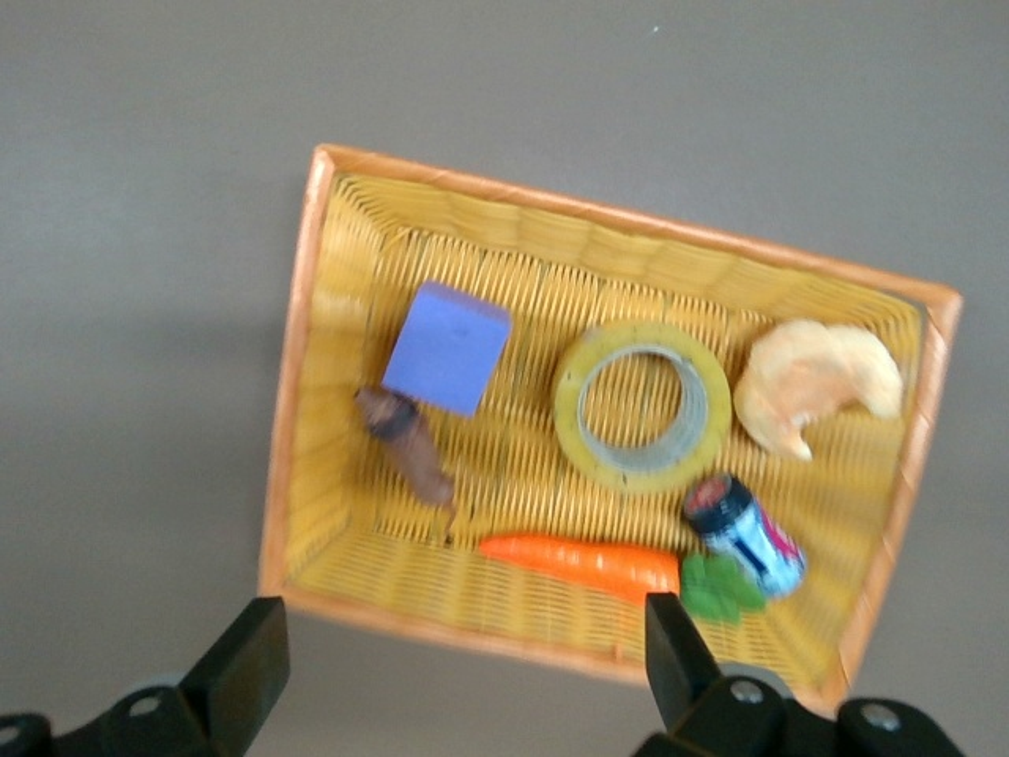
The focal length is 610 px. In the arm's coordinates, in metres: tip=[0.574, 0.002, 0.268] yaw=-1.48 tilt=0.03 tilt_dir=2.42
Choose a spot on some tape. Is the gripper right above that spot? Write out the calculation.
Tape: pixel (644, 339)
Where the gripper would land: (498, 412)
Gap right in the picture ≈ 0.093 m
Gap up in the picture ≈ 0.053 m
Picture right, in the arm's axes = (cos(yaw), sin(yaw)) = (cos(-1.48), sin(-1.48)) = (0.091, -0.996)
Picture up, in the arm's axes = (-sin(yaw), cos(yaw)) = (0.996, 0.091)
Move = gap right × picture right + gap up × picture up = 0.093 × (0.091, -0.996) + 0.053 × (0.996, 0.091) = (0.061, -0.088) m
New position = tip + move = (0.574, 0.002) + (0.061, -0.088) = (0.635, -0.086) m
Length of the move = √(0.061² + (-0.088)²) = 0.107 m
Lined up (within 0.02 m)? 0.107 ≥ 0.02, so no
